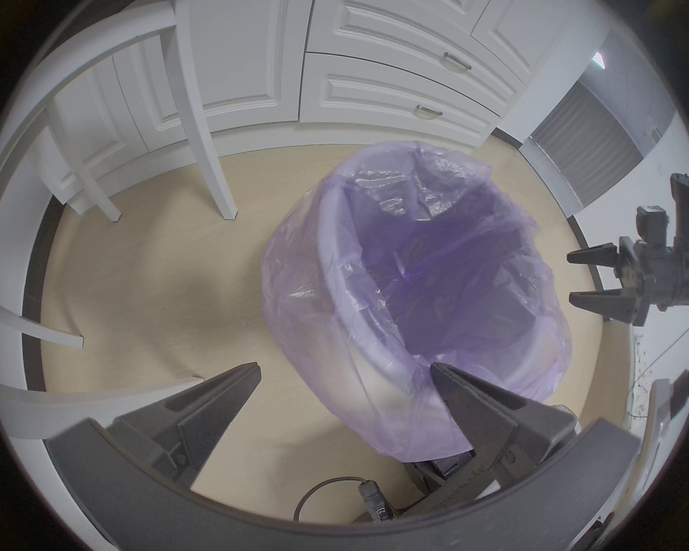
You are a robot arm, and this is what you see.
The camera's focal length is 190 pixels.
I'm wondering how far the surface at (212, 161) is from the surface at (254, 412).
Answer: 39.7 centimetres
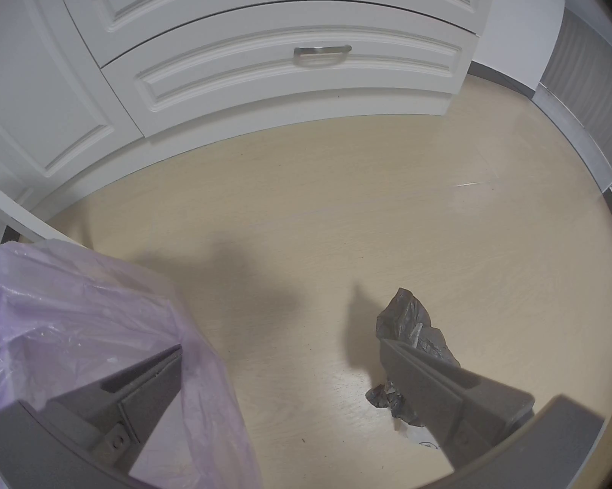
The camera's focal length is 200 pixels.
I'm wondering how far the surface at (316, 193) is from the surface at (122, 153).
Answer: 47.1 centimetres
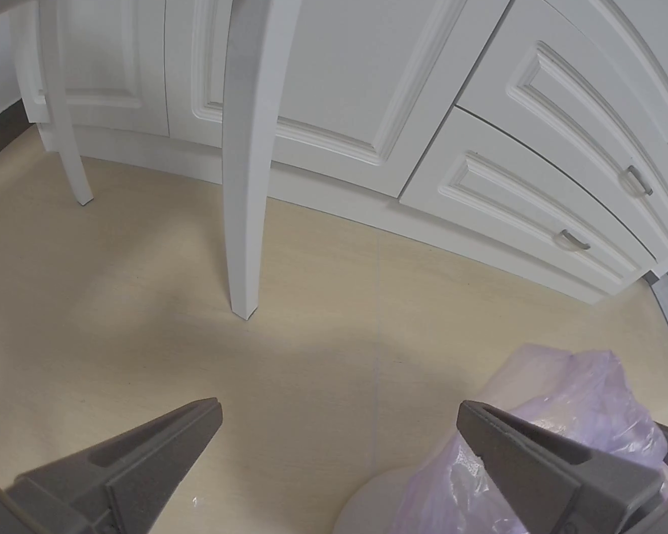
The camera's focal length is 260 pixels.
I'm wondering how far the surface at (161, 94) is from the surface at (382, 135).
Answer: 34.1 centimetres
